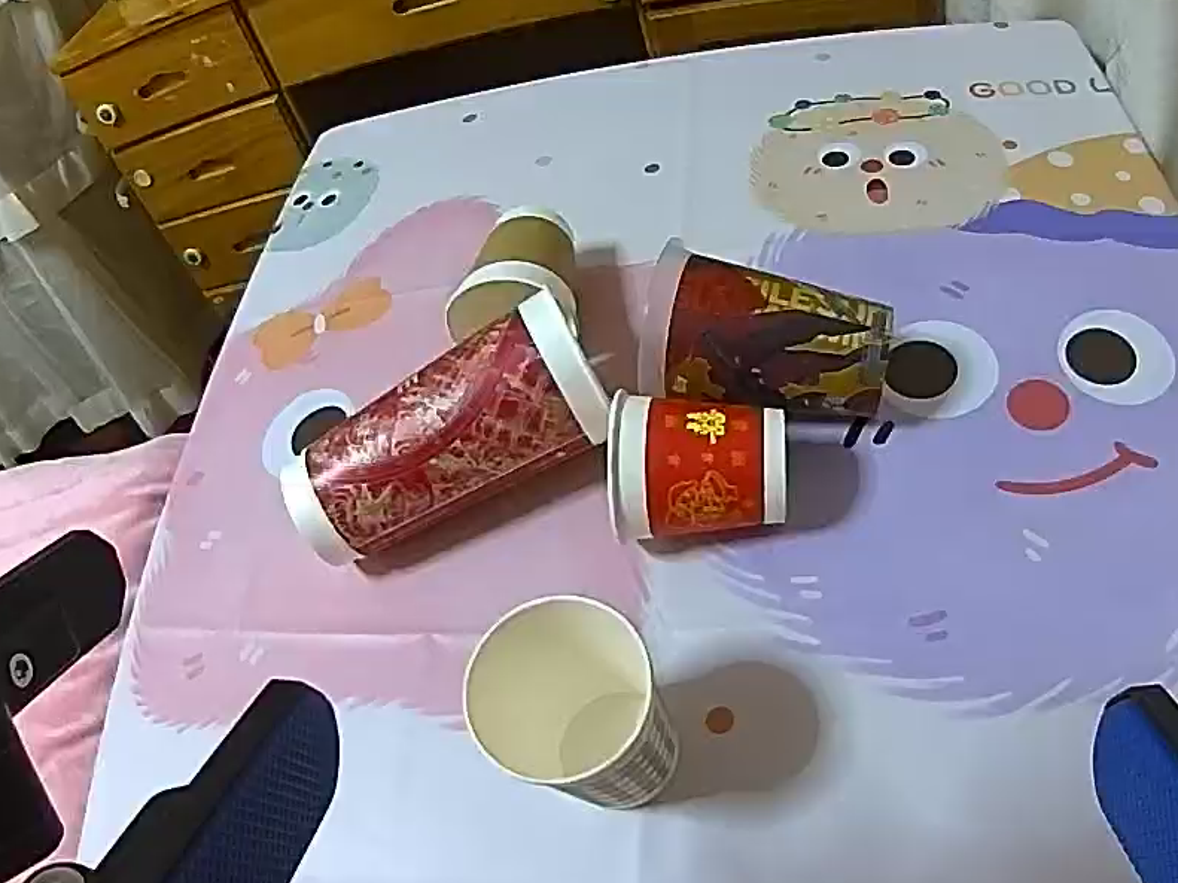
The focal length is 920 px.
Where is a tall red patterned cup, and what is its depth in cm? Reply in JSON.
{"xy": [444, 441], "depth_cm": 49.8}
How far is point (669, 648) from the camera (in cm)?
47.6
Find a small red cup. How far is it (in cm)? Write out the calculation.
Pixel: (702, 463)
Endpoints: (607, 469), (788, 479)
Size in the image = √((788 - 607)² + (479 - 469)²) = 181 px
True size ≈ 9.3 cm
Distance = focal length × true size / size in the image = 920 × 9.3 / 181 = 47.3 cm
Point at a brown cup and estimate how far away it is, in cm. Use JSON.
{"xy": [516, 270], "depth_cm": 57.4}
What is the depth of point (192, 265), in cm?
156.6
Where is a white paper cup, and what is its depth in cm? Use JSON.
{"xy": [571, 702], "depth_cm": 42.7}
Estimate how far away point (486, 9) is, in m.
1.21
